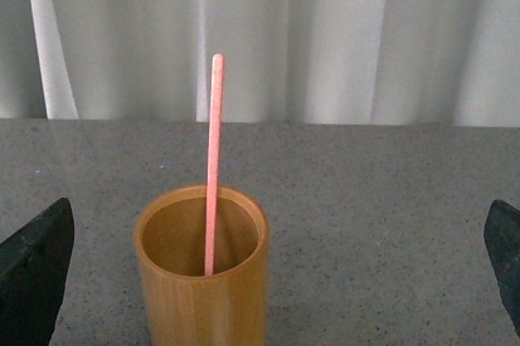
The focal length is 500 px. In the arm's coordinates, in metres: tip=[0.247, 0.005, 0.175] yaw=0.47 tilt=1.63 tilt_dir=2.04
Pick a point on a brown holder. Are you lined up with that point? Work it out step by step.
Brown holder: pixel (207, 320)
Spot straight below the gripper: below the image
Gap right in the image ~ -0.026 m
Gap up in the image ~ 0.125 m
Image right, in the arm's axes = (cos(yaw), sin(yaw)) = (cos(0.47), sin(0.47)) = (0.892, 0.453)
Image up, in the arm's axes = (-sin(yaw), cos(yaw)) = (-0.453, 0.892)
Move = gap right * image right + gap up * image up = -0.026 * (0.892, 0.453) + 0.125 * (-0.453, 0.892) = (-0.080, 0.100) m
Goal = tip + move = (0.247, 0.005) + (-0.080, 0.100) = (0.167, 0.105) m
Distance to move = sqrt((-0.080)**2 + 0.100**2) = 0.128 m
Lined up (within 0.02 m)? 0.128 >= 0.02, so no
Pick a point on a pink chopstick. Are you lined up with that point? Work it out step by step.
Pink chopstick: pixel (218, 66)
Spot straight below the gripper: below the image
Gap right in the image ~ -0.016 m
Gap up in the image ~ 0.226 m
Image right, in the arm's axes = (cos(yaw), sin(yaw)) = (cos(0.47), sin(0.47)) = (0.892, 0.453)
Image up, in the arm's axes = (-sin(yaw), cos(yaw)) = (-0.453, 0.892)
Move = gap right * image right + gap up * image up = -0.016 * (0.892, 0.453) + 0.226 * (-0.453, 0.892) = (-0.117, 0.194) m
Goal = tip + move = (0.247, 0.005) + (-0.117, 0.194) = (0.130, 0.199) m
Distance to move = sqrt((-0.117)**2 + 0.194**2) = 0.227 m
Lined up (within 0.02 m)? 0.227 >= 0.02, so no
